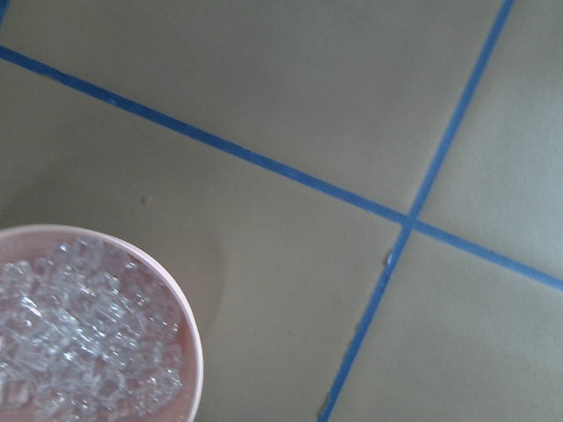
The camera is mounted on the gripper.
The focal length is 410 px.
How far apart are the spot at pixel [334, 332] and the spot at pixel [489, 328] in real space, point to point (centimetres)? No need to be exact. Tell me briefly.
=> The estimated distance from the spot at pixel [489, 328] to the spot at pixel [334, 332] is 16cm.
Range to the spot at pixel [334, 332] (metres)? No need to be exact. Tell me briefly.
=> In this image, the depth of the spot at pixel [334, 332] is roughly 0.39m.
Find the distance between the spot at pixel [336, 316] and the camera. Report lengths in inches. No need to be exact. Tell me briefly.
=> The range from the camera to the spot at pixel [336, 316] is 15in.
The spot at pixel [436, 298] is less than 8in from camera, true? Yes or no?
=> No
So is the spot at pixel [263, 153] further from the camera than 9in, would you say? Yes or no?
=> Yes
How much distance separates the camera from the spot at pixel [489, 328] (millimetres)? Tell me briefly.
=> The distance between the lens and the spot at pixel [489, 328] is 404mm.
